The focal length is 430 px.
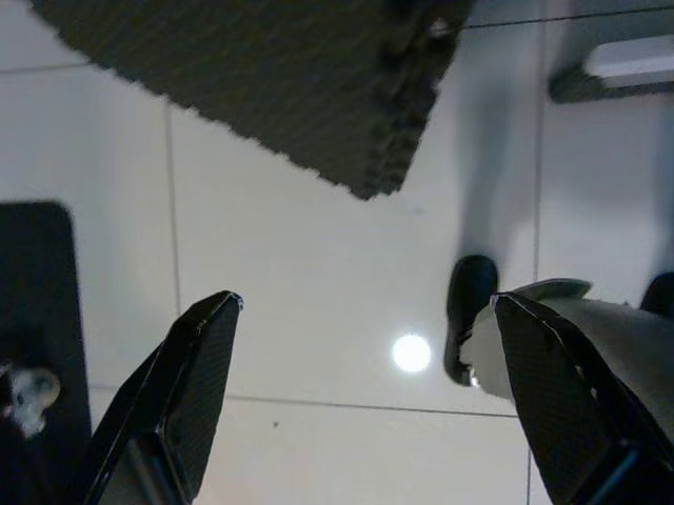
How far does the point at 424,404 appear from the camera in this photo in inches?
25.67

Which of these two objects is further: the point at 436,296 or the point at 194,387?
the point at 436,296

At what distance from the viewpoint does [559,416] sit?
82 millimetres

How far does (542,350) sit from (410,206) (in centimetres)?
53.3

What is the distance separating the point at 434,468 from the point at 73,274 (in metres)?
0.67

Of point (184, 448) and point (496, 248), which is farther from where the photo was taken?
point (496, 248)

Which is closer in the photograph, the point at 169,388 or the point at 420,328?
the point at 169,388

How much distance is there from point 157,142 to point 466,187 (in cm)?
47.6

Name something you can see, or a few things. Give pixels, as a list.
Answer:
- dark foam mat [306, 95]

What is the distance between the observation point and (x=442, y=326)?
63.2 centimetres

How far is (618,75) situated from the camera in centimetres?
50.1

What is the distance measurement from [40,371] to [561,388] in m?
0.88

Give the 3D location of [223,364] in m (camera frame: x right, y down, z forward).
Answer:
(-0.026, 0.025, 0.098)

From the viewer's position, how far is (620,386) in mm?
75

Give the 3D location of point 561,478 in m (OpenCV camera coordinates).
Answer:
(0.041, 0.042, 0.080)

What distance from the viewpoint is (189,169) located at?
2.197 feet

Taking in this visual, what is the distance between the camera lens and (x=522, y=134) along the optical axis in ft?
1.90

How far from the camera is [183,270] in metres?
0.69
